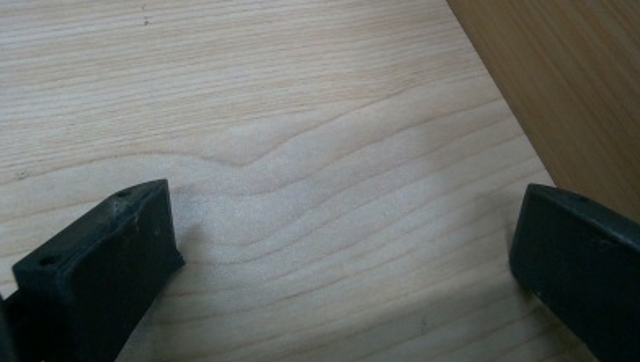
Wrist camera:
The Euclidean distance from point (603, 229) to the box wall located at (567, 87) measures 0.061 metres.
The camera sees the box wall located at (567, 87) at a depth of 0.111 metres.
In this image, the depth of point (603, 229) is roughly 0.068 metres.
In camera coordinates, point (195, 268) has a depth of 0.103 metres.
Depth-wise, of point (221, 336) and point (459, 126), the nearer is point (221, 336).
